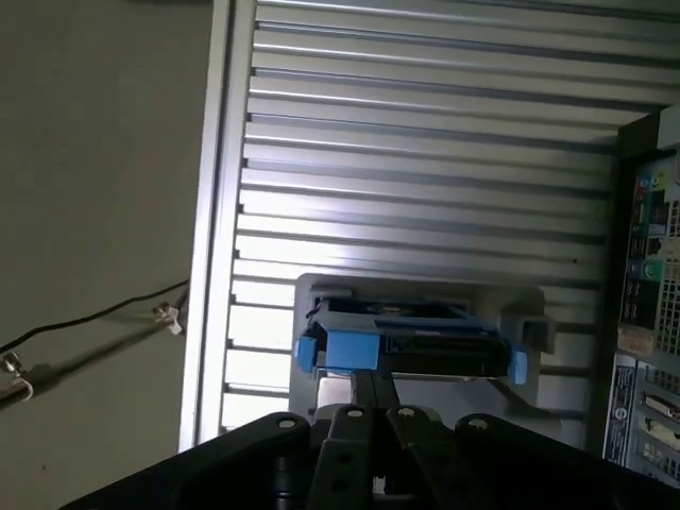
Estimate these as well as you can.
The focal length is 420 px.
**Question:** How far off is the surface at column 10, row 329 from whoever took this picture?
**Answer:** 116.0 centimetres

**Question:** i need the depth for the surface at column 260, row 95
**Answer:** 36.5 centimetres

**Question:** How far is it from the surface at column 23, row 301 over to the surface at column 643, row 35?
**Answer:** 143.3 centimetres

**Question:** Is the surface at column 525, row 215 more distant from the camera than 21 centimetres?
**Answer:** Yes

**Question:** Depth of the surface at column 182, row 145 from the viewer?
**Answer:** 115.9 centimetres

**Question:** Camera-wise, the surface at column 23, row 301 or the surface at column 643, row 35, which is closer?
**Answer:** The surface at column 643, row 35

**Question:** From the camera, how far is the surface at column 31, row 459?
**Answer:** 116.7 centimetres

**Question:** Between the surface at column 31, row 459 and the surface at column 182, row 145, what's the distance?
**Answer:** 97.8 centimetres

